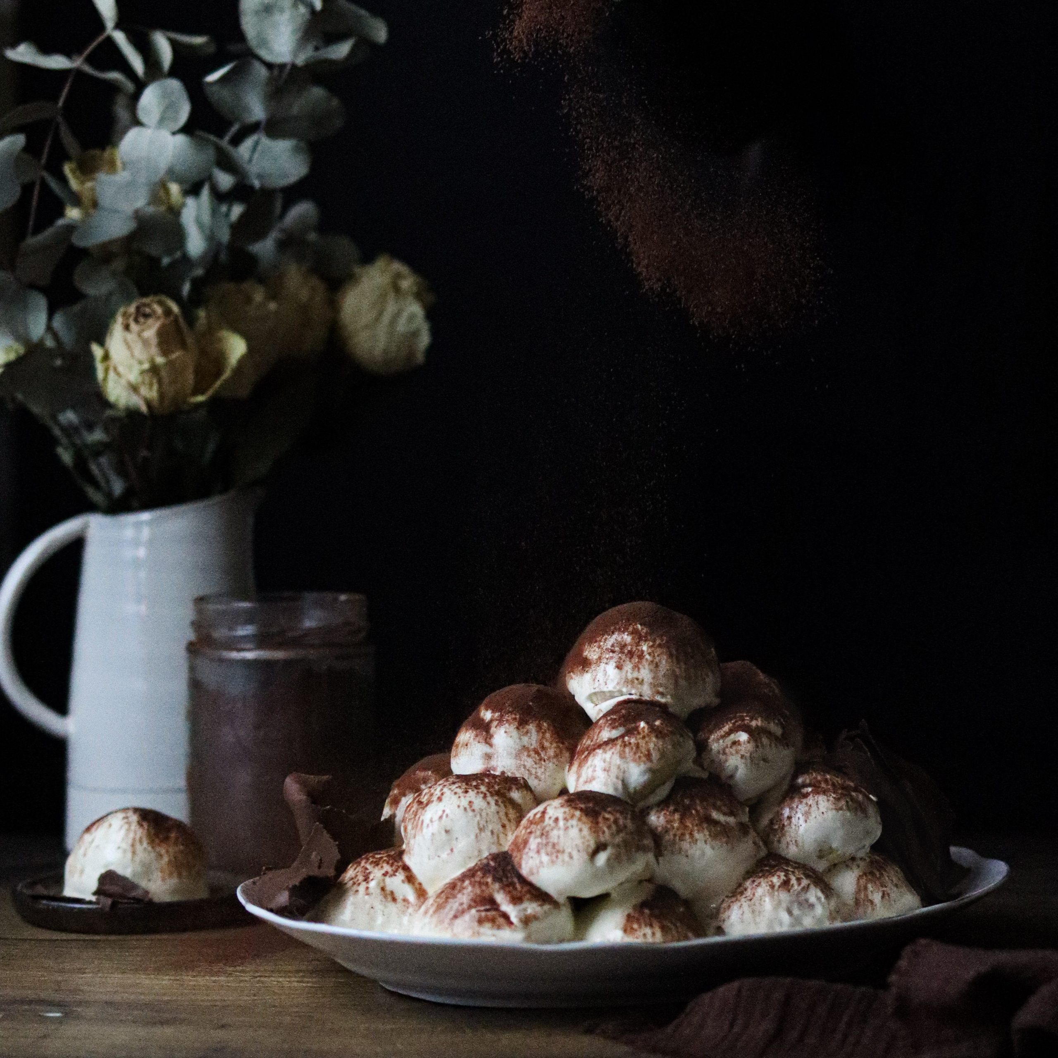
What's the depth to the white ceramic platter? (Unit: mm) 805 millimetres.
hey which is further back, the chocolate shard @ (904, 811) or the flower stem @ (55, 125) The flower stem.
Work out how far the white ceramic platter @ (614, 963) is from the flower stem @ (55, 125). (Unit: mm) 542 millimetres.
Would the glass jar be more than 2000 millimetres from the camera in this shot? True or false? False.
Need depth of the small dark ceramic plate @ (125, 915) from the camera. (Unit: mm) 986 millimetres.
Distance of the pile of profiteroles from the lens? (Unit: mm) 824 millimetres.
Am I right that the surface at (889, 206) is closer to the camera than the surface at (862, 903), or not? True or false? False.
